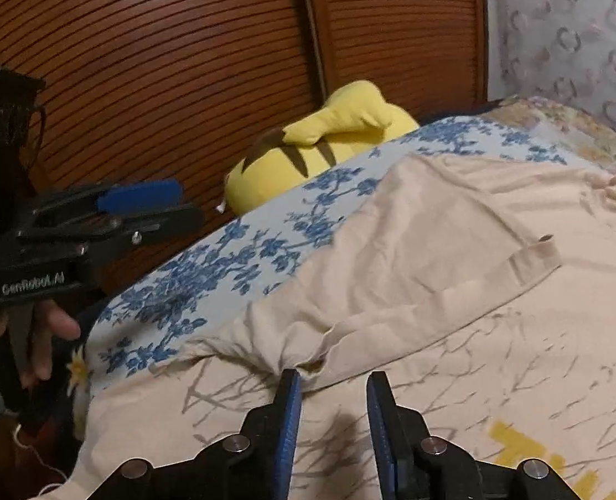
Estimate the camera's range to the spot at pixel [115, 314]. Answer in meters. about 0.223 m
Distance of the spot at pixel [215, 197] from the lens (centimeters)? about 74.9 cm
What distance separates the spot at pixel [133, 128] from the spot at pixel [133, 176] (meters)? about 0.098 m
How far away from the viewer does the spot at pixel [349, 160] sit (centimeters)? about 31.3 cm
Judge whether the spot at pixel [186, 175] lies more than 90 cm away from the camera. no
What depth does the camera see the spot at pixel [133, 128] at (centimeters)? about 56.9 cm
